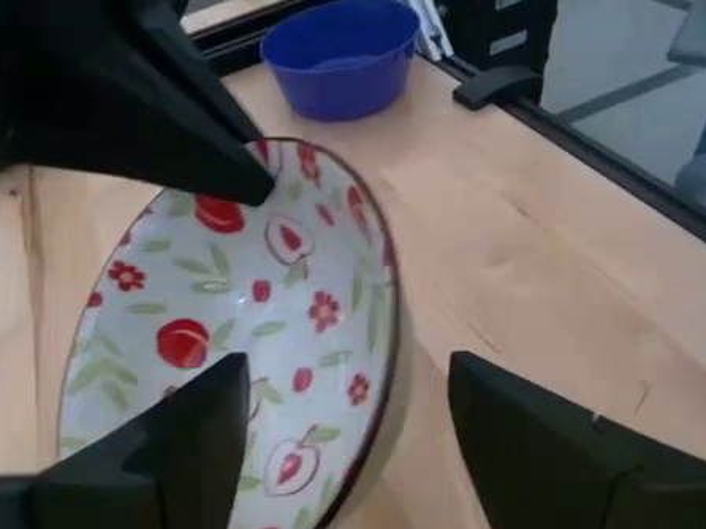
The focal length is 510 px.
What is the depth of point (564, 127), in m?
0.327
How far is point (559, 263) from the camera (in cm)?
26.0
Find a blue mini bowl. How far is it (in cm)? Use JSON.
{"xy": [339, 49], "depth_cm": 43.0}
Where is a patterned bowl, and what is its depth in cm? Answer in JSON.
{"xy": [265, 282], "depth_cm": 16.4}
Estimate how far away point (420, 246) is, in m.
0.287
